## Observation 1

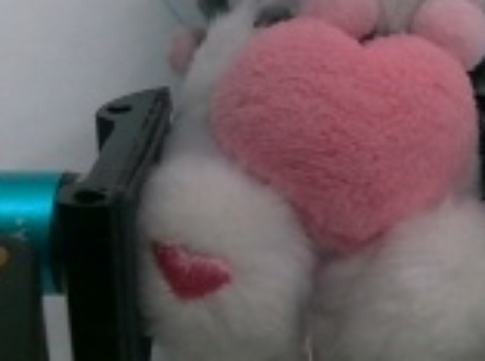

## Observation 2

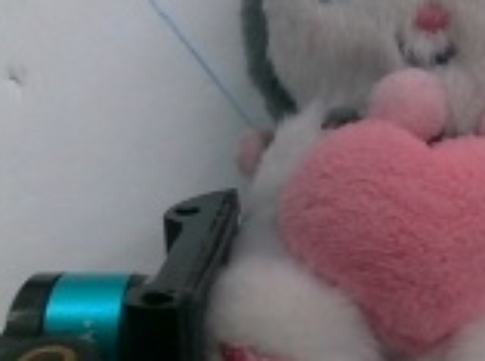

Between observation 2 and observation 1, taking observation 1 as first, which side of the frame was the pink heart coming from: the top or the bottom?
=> The top.
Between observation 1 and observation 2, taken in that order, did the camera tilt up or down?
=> Up.
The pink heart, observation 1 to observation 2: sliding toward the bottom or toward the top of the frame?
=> Toward the bottom.
